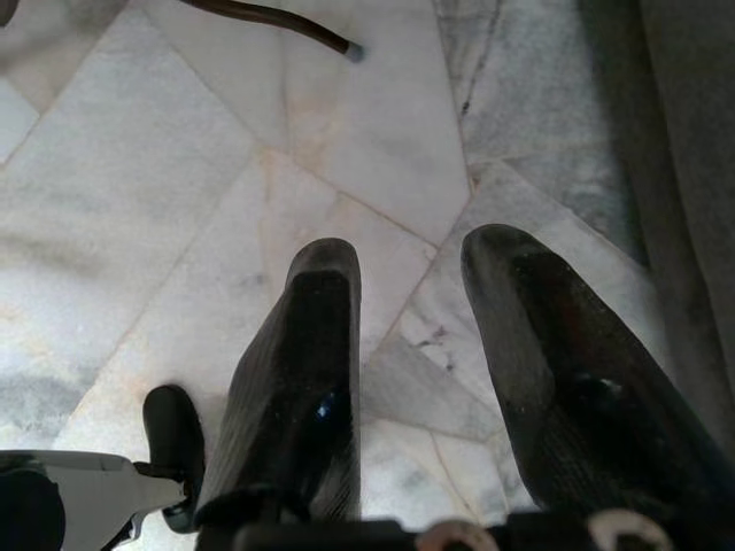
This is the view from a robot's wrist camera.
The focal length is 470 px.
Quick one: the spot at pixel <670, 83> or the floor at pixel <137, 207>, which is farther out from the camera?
the floor at pixel <137, 207>
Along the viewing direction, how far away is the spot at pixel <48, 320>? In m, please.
around 0.673 m
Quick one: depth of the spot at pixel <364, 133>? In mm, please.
around 698 mm
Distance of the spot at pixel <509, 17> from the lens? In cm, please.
around 72.2 cm
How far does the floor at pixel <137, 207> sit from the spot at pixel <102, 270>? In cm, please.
around 10.6 cm
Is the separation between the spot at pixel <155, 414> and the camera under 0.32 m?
no
